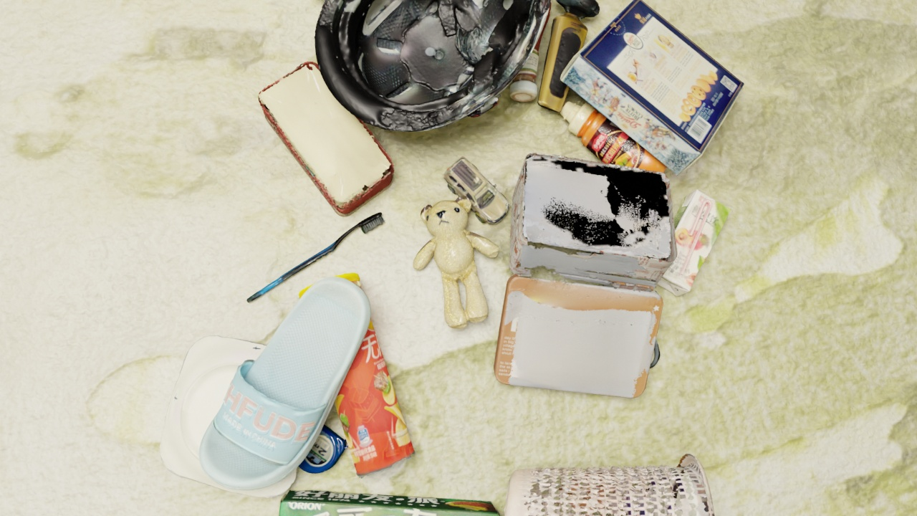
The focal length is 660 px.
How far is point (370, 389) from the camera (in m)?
0.702
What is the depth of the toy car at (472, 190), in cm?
80.1
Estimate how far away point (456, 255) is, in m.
0.736
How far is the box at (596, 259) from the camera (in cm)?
75.2
